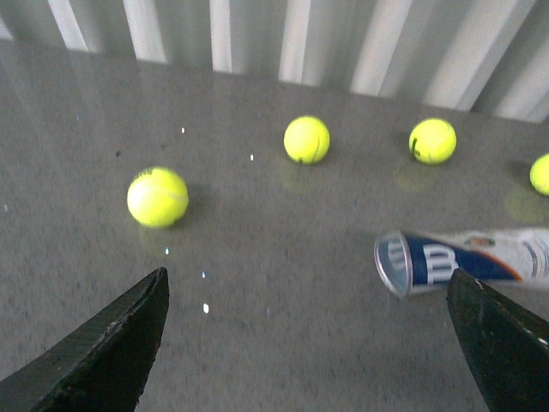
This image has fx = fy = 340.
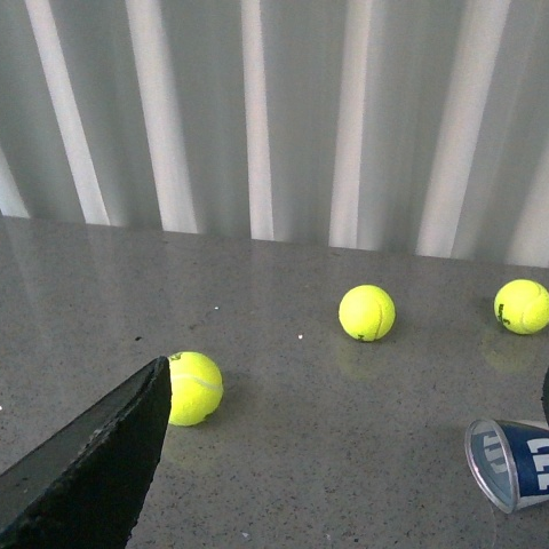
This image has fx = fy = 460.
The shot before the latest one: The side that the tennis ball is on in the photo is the left.
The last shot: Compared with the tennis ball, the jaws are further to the left in the image.
